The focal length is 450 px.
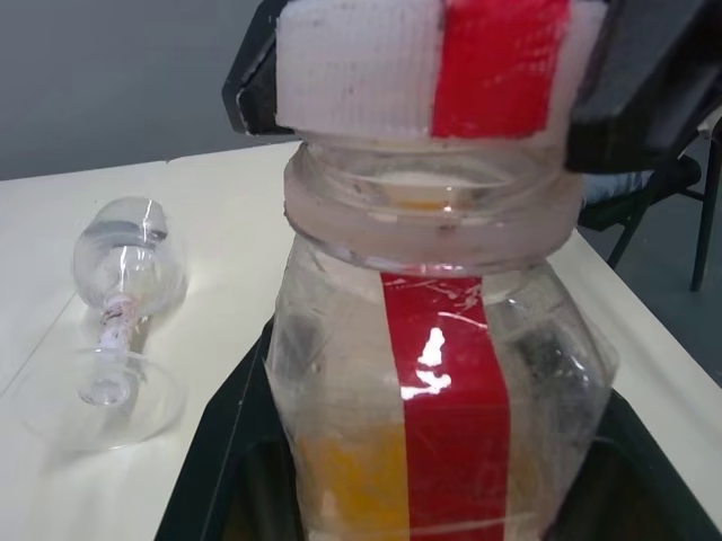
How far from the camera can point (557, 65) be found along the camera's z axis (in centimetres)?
5.7

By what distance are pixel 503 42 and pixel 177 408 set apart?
0.245 meters

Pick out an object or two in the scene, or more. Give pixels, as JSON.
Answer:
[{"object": "wine glass", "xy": [122, 306]}]

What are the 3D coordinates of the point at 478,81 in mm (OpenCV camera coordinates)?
(15, -25, 58)

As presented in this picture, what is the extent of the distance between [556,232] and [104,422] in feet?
0.845

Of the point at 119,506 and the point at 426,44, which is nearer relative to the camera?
the point at 426,44

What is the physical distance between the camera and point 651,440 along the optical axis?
64mm

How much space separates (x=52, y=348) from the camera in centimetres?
29.1

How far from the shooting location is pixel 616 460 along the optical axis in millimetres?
62

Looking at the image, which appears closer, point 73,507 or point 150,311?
point 73,507

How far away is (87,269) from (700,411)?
35.6 cm

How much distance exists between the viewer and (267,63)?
0.065m

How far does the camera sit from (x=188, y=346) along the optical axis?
281mm

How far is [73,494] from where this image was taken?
209 millimetres

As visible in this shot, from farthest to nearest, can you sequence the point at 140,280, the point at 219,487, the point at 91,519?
the point at 140,280 → the point at 91,519 → the point at 219,487

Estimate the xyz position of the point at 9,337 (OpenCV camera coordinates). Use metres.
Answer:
(-0.244, 0.044, 0.304)

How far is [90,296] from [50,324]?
0.221ft

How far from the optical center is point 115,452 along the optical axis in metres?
0.225
